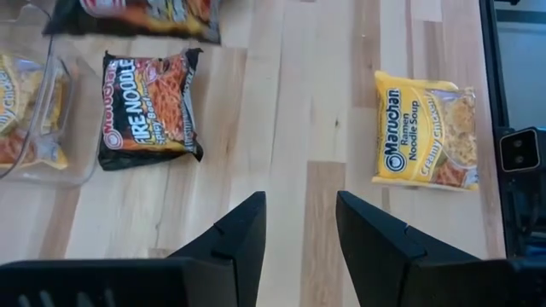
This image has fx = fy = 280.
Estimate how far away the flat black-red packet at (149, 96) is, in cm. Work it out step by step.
Physical size ≈ 11.9 cm
Edge pixels: (149, 58), (150, 164)
Apparent size = sqrt((150 - 149)^2 + (164 - 58)^2) = 106 px
Distance = focal length * physical size / apparent size = 280 * 11.9 / 106 = 31.4 cm
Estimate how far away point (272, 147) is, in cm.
33.9
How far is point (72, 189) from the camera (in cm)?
32.3
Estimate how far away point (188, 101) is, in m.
0.323
